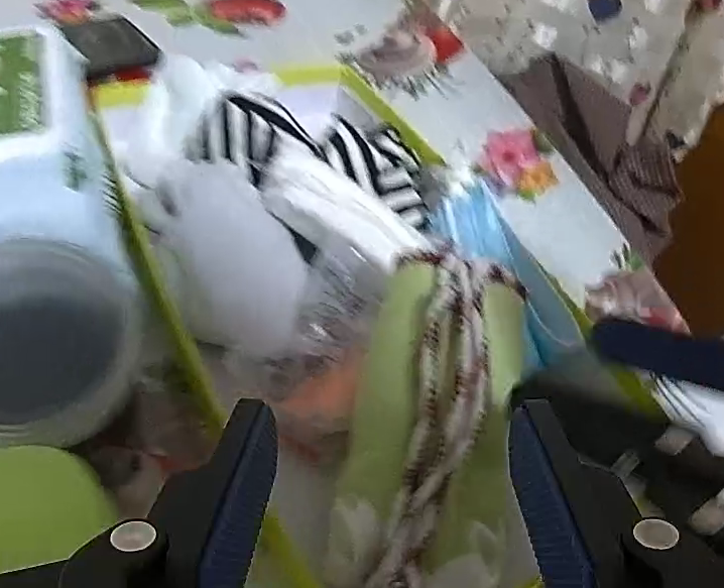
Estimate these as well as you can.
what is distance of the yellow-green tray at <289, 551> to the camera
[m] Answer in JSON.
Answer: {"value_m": 0.164}
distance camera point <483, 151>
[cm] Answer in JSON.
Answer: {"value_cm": 37.1}
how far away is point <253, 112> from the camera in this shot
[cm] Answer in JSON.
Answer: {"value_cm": 24.6}
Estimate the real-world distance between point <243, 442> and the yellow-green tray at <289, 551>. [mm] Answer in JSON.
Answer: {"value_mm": 75}
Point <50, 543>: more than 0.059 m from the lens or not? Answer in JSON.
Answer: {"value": true}
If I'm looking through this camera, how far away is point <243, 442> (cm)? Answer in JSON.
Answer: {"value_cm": 10.5}
